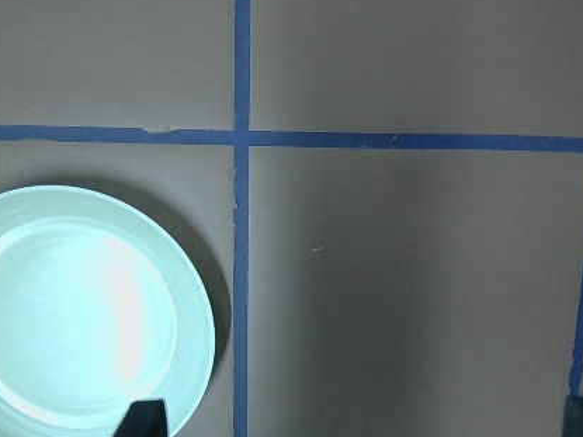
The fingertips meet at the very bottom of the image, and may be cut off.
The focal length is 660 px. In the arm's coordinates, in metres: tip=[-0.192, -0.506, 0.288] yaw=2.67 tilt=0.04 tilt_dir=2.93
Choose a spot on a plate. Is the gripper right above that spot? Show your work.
Plate: at (62, 309)
Spot straight below the gripper: (328, 231)
Error right in the picture ≈ -0.181 m
Error up in the picture ≈ -0.048 m
Picture right, in the arm's axes = (cos(yaw), sin(yaw)) = (cos(2.67), sin(2.67)) = (-0.891, 0.454)
Picture up, in the arm's axes = (-sin(yaw), cos(yaw)) = (-0.454, -0.891)
Move = error right · picture right + error up · picture up = -0.181 · (-0.891, 0.454) + (-0.048) · (-0.454, -0.891) = (0.183, -0.039) m
Goal = tip + move = (-0.192, -0.506) + (0.183, -0.039) = (-0.009, -0.545) m
Distance to move = √(0.183² + (-0.039)²) = 0.187 m
Lined up (within 0.02 m)? 0.187 ≥ 0.02, so no
